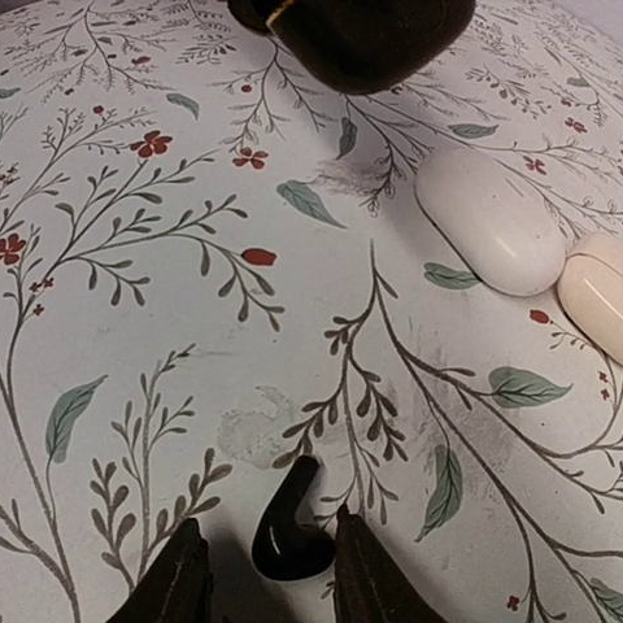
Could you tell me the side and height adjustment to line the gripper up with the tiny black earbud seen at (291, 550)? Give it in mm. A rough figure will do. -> The offset is 5 millimetres right and 2 millimetres down.
